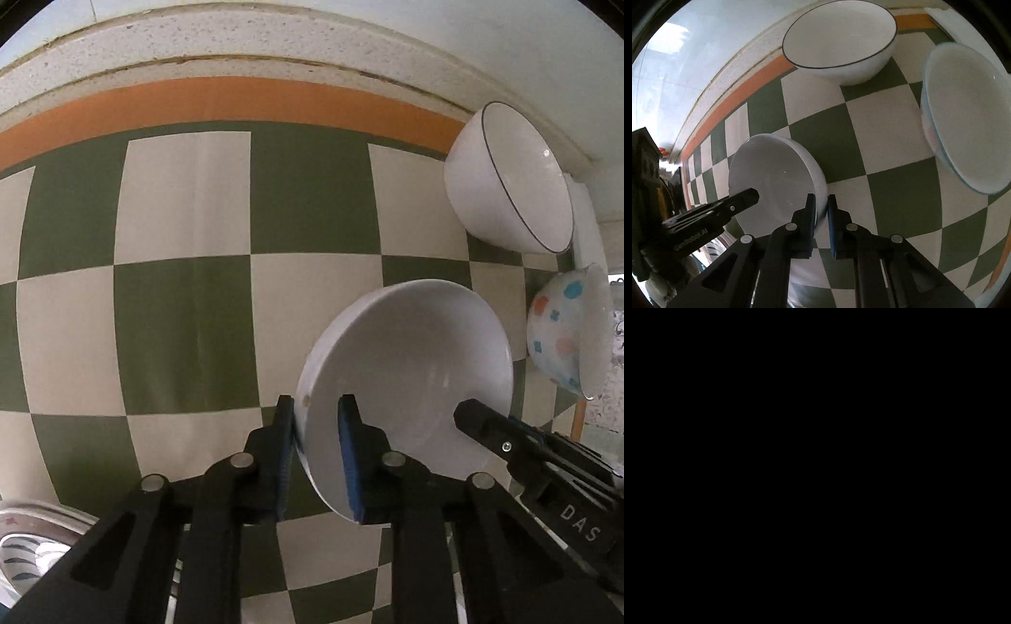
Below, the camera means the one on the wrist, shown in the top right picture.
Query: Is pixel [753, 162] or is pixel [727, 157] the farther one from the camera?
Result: Pixel [727, 157], it's more distant.
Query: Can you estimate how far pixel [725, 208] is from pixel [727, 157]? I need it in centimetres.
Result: 13.4 cm
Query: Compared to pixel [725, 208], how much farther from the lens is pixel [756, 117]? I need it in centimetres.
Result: 7.1 cm.
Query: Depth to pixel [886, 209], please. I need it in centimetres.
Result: Close to 12.9 cm.
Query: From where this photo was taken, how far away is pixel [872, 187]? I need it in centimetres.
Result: About 13.4 cm from the camera.
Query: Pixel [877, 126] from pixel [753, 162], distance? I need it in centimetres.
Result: About 13.3 cm apart.
